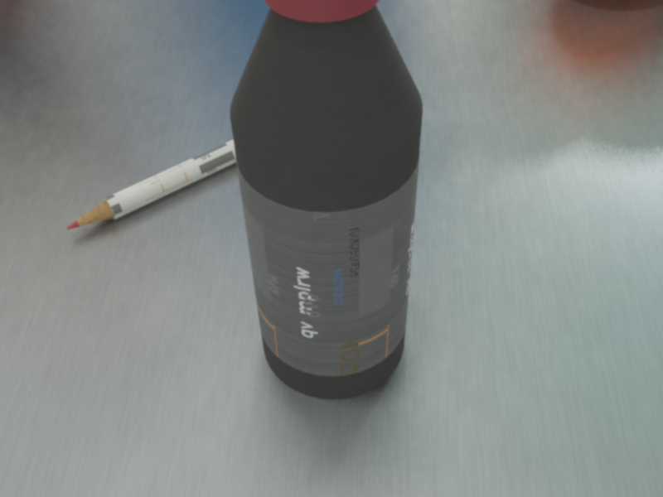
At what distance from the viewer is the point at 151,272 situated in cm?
32.7

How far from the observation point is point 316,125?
198mm

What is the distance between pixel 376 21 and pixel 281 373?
0.138m

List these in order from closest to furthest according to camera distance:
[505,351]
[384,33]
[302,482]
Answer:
[384,33], [302,482], [505,351]

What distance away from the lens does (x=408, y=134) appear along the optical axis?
210 millimetres

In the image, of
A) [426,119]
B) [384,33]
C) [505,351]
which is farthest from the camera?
[426,119]

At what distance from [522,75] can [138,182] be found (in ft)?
0.684

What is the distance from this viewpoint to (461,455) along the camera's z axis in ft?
0.875

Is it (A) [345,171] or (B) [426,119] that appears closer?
(A) [345,171]

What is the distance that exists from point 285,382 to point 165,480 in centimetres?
5.4

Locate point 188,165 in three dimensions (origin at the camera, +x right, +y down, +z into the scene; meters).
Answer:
(-0.065, -0.038, 0.358)

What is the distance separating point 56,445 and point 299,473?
3.38 inches

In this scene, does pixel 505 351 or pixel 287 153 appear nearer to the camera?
pixel 287 153

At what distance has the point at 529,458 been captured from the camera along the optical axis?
0.870 ft

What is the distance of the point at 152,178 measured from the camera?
35.2cm

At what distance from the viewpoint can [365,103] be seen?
19.9 cm

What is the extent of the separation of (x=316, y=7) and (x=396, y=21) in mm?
289

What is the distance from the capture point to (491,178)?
0.362m

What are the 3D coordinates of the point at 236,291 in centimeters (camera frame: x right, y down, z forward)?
(-3.9, 1.7, 31.9)

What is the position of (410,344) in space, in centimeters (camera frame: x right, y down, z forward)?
(3.0, 3.7, 29.9)

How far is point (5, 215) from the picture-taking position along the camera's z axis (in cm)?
35.2

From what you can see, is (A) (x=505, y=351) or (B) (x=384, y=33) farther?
(A) (x=505, y=351)

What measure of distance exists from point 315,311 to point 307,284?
0.041 feet
